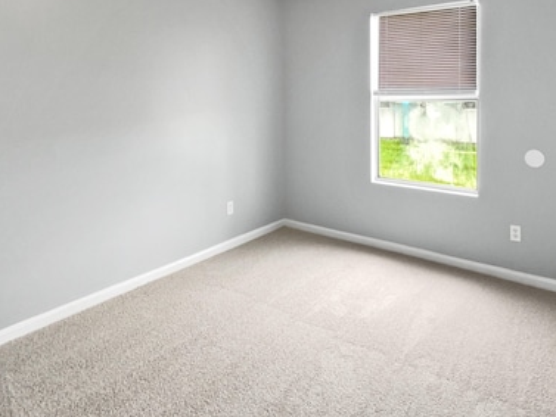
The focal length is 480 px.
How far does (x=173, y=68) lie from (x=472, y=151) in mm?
2442

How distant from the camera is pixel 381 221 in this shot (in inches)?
170

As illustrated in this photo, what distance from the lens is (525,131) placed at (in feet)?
10.8

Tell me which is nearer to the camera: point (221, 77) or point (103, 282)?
point (103, 282)

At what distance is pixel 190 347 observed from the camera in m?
2.84

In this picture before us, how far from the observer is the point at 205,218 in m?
4.22

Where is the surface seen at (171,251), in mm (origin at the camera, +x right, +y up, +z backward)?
(-836, -329, -3969)

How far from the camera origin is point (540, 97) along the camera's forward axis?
319 cm

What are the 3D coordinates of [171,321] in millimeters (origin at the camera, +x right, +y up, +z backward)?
(-653, -700, -3143)

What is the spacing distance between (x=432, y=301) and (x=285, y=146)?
2306mm

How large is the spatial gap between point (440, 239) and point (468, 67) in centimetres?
141

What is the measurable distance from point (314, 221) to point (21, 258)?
103 inches

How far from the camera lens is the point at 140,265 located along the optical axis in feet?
12.3

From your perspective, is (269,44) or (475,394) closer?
(475,394)

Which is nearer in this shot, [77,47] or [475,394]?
[475,394]

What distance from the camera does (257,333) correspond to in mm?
2950

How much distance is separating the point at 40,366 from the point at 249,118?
2638 millimetres

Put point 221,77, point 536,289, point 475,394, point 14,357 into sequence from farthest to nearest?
point 221,77
point 536,289
point 14,357
point 475,394

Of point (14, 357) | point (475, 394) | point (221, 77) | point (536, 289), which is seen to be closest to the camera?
point (475, 394)

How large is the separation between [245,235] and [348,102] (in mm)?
1582

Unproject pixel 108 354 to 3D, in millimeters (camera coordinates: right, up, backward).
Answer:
(-921, -792, -2801)

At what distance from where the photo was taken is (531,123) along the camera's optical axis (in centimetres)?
327

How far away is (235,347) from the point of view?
2.82 meters
